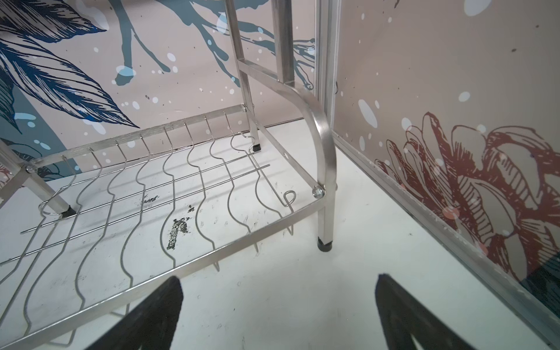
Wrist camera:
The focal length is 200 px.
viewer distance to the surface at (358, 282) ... 19cm.
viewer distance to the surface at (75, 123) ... 39cm.
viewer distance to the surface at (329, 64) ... 44cm.
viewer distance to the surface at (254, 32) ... 40cm.
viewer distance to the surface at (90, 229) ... 27cm.
